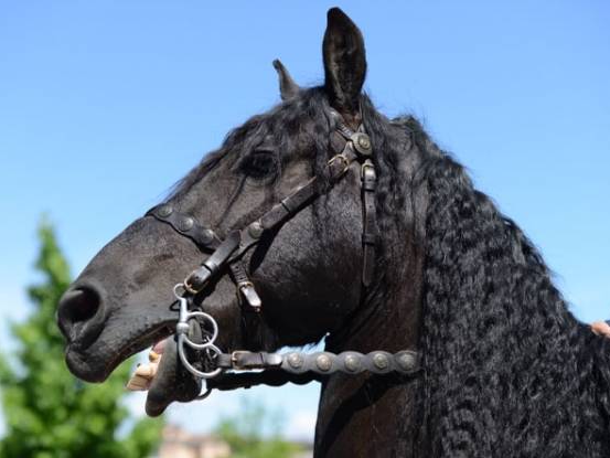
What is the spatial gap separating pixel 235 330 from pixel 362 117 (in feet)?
3.68

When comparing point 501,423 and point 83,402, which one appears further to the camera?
point 83,402

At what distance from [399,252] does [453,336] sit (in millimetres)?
449

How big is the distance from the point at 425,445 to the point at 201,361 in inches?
37.8

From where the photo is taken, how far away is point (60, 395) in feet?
61.5

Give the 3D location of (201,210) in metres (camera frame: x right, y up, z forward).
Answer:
(-0.45, 0.08, 3.59)

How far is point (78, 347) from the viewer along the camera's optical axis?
3.36 metres

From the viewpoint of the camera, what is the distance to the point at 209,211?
3590 mm

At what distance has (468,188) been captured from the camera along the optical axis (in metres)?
3.61

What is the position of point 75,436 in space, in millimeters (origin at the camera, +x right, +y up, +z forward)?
(-5054, -4568, 18310)

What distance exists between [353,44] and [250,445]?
5528 centimetres

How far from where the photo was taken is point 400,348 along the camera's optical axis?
350 cm

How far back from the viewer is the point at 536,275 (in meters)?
3.44

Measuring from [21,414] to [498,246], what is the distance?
17219mm

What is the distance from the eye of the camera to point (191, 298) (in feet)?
11.2

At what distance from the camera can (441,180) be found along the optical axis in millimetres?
3591

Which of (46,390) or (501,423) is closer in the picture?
(501,423)

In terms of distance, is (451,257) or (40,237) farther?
(40,237)

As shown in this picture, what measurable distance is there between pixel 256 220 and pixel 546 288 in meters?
1.25

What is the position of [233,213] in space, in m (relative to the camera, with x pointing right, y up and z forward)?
(-0.31, 0.07, 3.57)

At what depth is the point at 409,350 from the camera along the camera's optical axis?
347 cm
